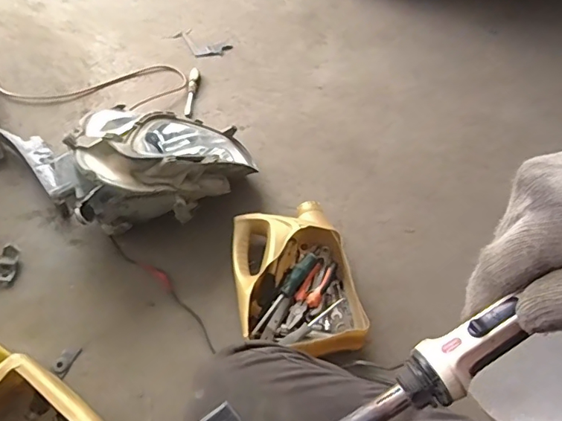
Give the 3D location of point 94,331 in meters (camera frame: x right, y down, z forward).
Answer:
(-0.338, 0.220, 0.870)

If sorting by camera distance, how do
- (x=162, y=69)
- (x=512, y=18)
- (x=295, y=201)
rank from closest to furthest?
1. (x=295, y=201)
2. (x=162, y=69)
3. (x=512, y=18)

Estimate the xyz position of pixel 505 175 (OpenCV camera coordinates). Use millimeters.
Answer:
(502, -78, 1041)

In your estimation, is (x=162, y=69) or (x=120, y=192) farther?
(x=162, y=69)

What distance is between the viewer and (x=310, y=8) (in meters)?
1.431

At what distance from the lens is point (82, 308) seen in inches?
35.07

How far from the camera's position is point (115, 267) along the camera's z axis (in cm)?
93.5

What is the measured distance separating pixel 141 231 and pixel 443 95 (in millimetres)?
818

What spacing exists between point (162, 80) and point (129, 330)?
2.153ft

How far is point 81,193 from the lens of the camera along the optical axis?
85.4 centimetres

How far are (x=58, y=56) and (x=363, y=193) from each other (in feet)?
2.991

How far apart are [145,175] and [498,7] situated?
3.864ft

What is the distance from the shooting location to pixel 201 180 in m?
0.889

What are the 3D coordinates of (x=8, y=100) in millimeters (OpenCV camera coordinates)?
(-671, -271, 1187)

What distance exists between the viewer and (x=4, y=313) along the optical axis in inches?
34.73

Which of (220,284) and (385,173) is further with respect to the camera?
(385,173)

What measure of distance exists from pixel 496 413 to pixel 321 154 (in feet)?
2.081

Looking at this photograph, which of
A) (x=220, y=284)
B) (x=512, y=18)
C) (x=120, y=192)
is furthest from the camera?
(x=512, y=18)

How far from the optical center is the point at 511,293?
227mm

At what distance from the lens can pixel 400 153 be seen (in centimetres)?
109.0

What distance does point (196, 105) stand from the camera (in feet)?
3.918

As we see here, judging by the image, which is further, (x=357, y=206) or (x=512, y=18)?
(x=512, y=18)

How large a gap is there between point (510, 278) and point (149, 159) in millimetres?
719
